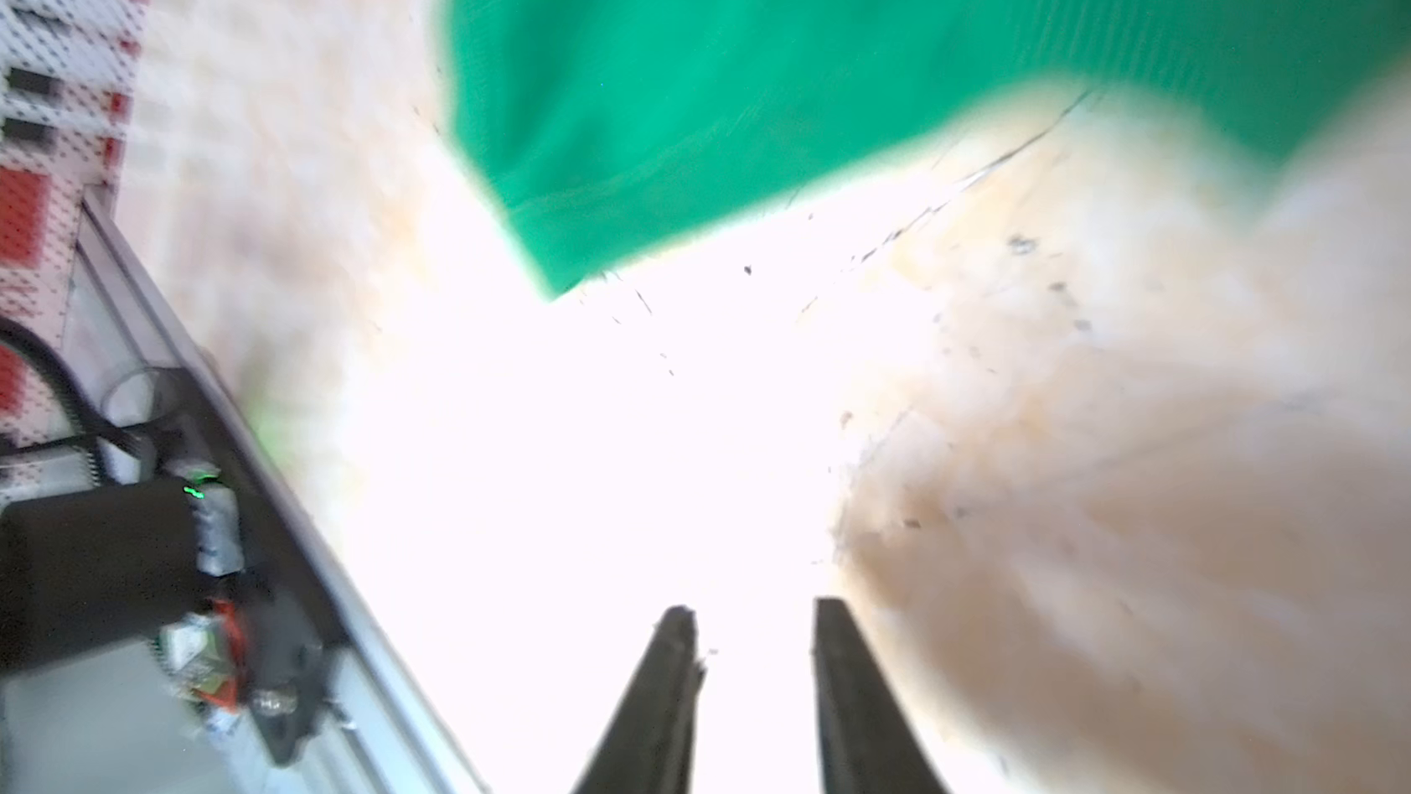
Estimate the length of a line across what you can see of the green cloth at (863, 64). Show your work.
Actual size: about 22.7 cm
Opposite edges: (453, 64), (1387, 64)
Apparent size = 1387 - 453 = 934 px
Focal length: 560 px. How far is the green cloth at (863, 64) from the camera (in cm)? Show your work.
Depth = focal length * actual size / apparent size = 560 * 22.7 / 934 = 13.6 cm
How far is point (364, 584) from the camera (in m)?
0.22
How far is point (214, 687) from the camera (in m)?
0.25
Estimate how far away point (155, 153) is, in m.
0.33
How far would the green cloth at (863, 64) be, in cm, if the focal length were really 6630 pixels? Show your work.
Depth = focal length * actual size / apparent size = 6630 * 22.7 / 934 = 161.1 cm
